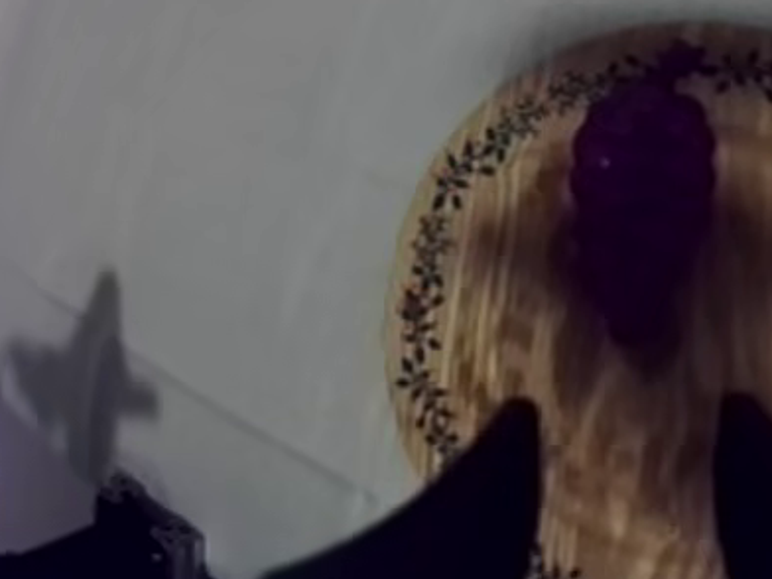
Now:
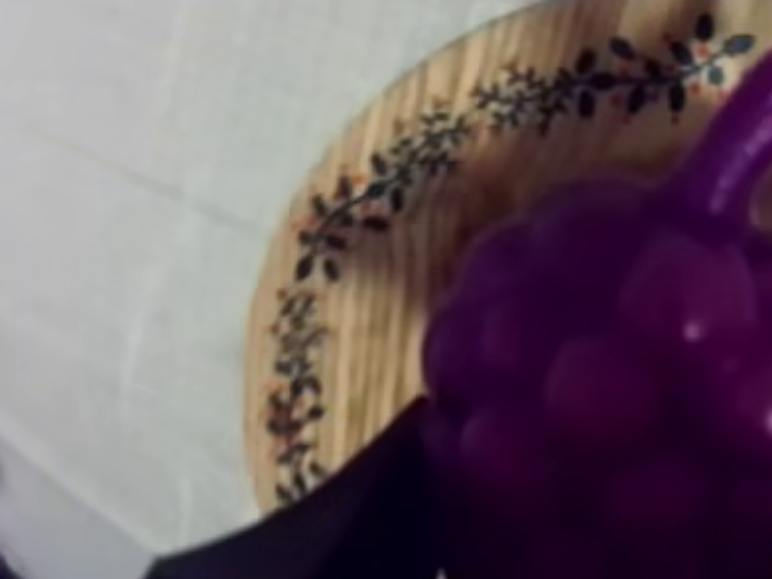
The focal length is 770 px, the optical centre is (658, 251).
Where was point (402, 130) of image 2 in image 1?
[505, 113]
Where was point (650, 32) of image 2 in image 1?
[647, 50]
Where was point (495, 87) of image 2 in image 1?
[561, 86]
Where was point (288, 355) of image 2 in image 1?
[422, 261]
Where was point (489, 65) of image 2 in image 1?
[557, 74]
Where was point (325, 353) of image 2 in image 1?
[448, 258]
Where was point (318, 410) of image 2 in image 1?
[439, 299]
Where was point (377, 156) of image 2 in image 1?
[489, 129]
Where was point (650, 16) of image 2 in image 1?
[647, 41]
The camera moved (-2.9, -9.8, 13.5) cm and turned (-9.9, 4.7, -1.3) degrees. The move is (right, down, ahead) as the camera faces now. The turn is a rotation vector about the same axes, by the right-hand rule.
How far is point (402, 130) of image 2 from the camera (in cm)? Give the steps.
In image 1: (505, 113)
Lens distortion: too large to triangulate
Depth ≈ 21.2 cm
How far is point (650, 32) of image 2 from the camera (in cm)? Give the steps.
In image 1: (647, 50)
Lens distortion: small
Corrected for the turn = (647, 50) rotated by (9.9, -4.7, 1.3) degrees = (587, -103)
Parallax in y = -103 − 32 = -135 px
Pixels from centre = -103 − 251 = -354 px
Depth = (focal length × move down − pixels from centre × move ahead) / parallax = (770 × (-9.8) − (-354) × 13.5) / (-135) = (-7546 − (-4779)) / (-135) = -2767 / (-135) = 20.5 cm
